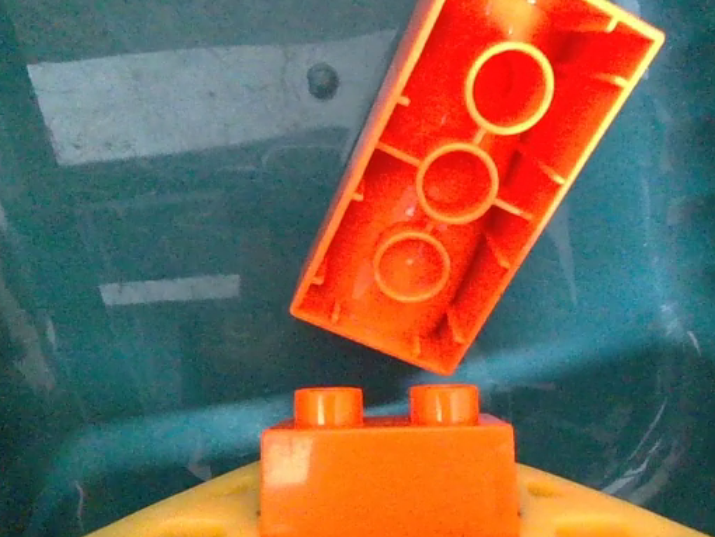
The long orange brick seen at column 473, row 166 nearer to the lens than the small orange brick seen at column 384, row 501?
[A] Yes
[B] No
B
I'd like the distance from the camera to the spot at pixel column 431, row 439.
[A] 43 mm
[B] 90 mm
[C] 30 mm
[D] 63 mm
D
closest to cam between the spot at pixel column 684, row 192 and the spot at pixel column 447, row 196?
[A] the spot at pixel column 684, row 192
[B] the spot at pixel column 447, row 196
B
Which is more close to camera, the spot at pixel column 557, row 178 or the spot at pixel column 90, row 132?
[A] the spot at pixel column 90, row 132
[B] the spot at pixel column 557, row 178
B
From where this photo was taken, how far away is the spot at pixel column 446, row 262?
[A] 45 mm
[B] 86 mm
B
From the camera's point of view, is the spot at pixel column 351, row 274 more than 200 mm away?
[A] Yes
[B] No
B
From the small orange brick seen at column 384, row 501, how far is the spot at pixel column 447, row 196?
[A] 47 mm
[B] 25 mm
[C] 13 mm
A
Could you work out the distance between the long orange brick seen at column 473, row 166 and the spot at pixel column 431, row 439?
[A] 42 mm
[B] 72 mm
A
